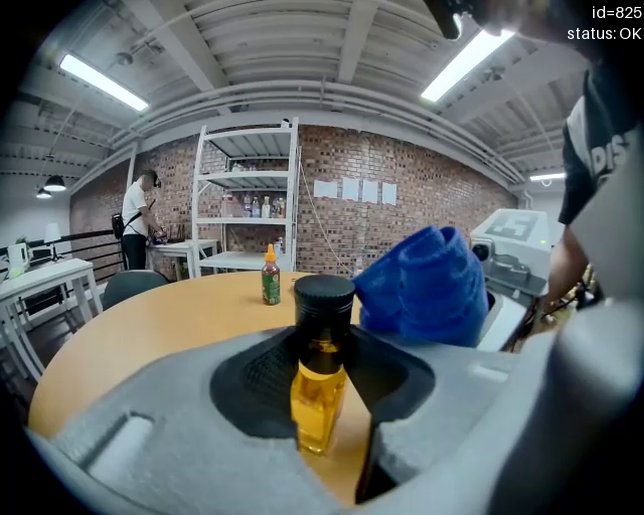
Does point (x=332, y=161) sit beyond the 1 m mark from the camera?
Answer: Yep.
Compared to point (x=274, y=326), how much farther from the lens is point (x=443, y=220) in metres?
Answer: 1.75 m.
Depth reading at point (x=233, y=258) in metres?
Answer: 1.54 m.
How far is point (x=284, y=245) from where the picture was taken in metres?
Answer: 1.91 m.
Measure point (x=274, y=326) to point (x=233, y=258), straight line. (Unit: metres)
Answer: 1.48 m.
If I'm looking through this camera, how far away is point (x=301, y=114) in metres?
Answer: 1.65 m.
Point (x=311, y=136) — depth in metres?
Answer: 1.72 m.
